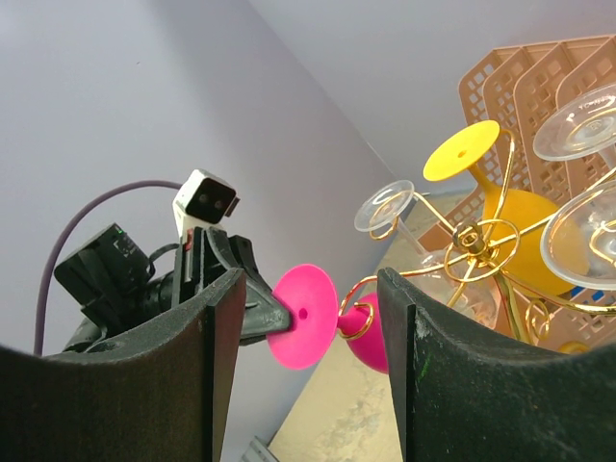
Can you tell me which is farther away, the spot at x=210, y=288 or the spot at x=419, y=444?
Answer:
the spot at x=210, y=288
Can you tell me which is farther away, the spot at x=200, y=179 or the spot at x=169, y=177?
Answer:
the spot at x=169, y=177
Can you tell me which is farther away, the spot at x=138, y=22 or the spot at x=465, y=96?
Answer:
the spot at x=138, y=22
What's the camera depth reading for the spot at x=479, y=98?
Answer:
approx. 654mm
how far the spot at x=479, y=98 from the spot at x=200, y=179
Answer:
approx. 532mm
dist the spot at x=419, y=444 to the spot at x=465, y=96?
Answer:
approx. 673mm
